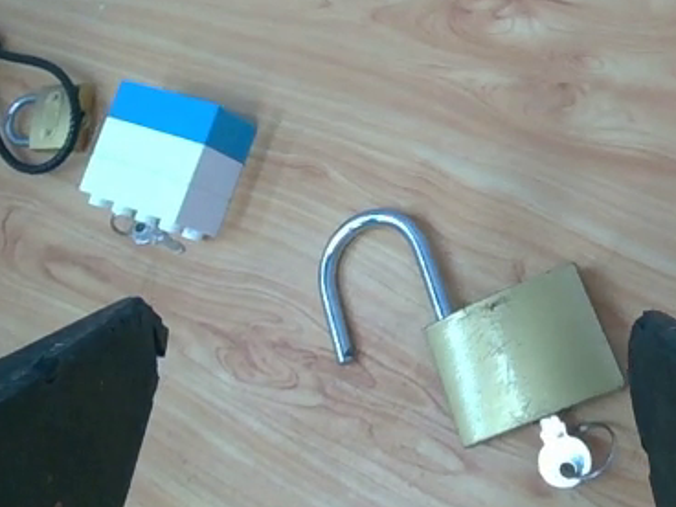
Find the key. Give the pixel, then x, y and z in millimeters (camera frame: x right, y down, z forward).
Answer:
(559, 456), at (82, 75, 285)

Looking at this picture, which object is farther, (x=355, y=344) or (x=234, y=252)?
(x=234, y=252)

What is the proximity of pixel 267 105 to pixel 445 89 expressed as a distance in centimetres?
9.4

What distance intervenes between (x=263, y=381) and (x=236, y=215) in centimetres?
8.1

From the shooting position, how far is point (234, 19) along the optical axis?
0.414m

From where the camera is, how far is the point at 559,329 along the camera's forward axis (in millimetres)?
289

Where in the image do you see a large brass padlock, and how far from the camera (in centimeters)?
(518, 351), 29.4 centimeters

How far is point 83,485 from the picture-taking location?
12.2 centimetres

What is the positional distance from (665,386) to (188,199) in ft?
0.910

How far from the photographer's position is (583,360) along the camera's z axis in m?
0.283

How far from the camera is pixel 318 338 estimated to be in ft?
1.162

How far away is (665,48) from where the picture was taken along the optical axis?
305 mm

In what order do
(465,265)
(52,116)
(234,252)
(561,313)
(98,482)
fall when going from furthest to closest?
(52,116), (234,252), (465,265), (561,313), (98,482)

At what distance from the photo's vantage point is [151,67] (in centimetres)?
43.4

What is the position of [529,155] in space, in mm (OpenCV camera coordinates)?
(81, -41, 323)

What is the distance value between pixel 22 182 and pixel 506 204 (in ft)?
0.930

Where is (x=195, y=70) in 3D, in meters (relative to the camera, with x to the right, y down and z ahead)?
(-0.073, -0.096, 0.419)

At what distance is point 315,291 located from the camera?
36.0 centimetres

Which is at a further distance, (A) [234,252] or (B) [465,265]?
(A) [234,252]
